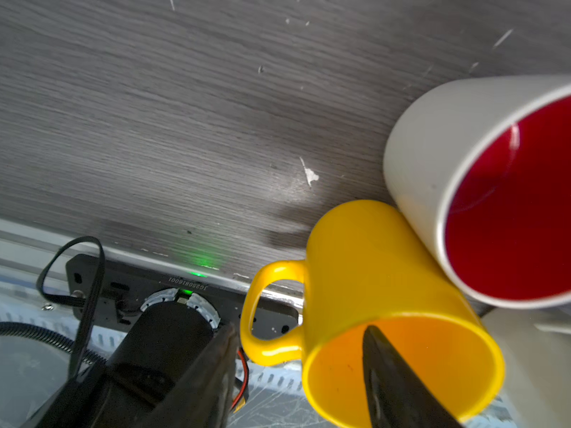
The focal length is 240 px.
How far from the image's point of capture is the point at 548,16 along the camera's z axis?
11.5 cm

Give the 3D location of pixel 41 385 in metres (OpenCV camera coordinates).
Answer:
(-0.275, 0.181, 0.293)

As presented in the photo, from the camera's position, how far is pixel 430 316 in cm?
8.8

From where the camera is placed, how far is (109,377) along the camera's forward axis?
14.7cm

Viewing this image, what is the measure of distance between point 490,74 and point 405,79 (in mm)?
48

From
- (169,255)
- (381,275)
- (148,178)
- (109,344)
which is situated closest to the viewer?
(381,275)

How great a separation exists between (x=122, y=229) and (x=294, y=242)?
0.459 feet

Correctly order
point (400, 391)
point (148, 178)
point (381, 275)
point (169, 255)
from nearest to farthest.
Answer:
point (400, 391)
point (381, 275)
point (148, 178)
point (169, 255)

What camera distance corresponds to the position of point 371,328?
83mm

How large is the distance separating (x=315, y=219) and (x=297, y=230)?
0.02m

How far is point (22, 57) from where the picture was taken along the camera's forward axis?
15.1 cm

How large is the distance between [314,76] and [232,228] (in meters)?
0.12

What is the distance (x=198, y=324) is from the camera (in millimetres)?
198

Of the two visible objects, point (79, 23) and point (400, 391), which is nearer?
point (400, 391)

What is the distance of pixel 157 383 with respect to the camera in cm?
15.9

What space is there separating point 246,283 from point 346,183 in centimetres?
11.9

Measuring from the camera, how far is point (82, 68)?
0.15m

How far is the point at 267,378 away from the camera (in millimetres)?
260

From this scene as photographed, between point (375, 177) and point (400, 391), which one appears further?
point (375, 177)

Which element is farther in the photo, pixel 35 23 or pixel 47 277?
pixel 47 277

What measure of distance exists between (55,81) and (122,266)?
0.13m

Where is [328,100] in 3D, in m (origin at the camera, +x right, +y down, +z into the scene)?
(0.027, -0.066, 0.144)

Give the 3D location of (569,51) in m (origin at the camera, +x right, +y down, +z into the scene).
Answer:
(0.158, -0.084, 0.121)
